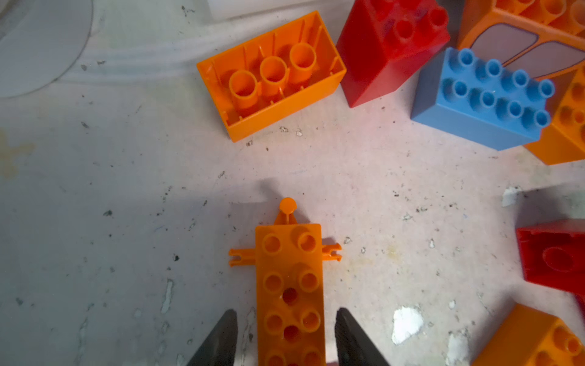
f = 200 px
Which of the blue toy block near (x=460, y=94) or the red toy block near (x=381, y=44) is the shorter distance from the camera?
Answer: the red toy block
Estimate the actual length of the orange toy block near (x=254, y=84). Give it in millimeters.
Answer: about 64 millimetres
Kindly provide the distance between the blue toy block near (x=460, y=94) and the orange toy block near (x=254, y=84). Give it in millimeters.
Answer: about 108 millimetres
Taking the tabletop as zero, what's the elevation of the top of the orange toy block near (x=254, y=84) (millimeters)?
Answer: about 23 millimetres
